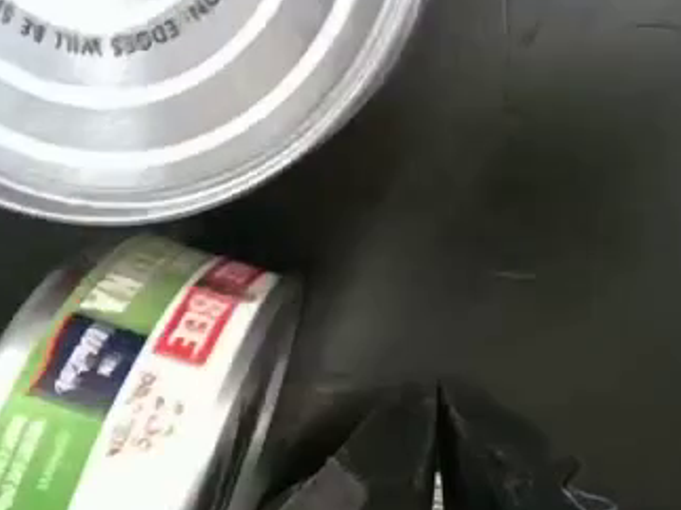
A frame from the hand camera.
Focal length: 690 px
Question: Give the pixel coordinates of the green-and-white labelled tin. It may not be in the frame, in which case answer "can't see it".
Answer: (x=117, y=428)

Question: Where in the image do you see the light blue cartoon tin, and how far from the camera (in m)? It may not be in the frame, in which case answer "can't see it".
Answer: can't see it

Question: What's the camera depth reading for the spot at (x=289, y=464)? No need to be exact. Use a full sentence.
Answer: As far as I can tell, the spot at (x=289, y=464) is 0.17 meters from the camera.

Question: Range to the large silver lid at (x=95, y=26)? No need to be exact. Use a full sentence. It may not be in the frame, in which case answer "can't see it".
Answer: The range from the camera to the large silver lid at (x=95, y=26) is 0.08 meters.

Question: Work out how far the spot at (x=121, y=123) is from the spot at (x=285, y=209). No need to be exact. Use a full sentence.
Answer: The distance from the spot at (x=121, y=123) to the spot at (x=285, y=209) is 0.07 meters.

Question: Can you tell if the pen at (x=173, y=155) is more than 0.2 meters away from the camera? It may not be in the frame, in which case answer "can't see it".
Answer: can't see it

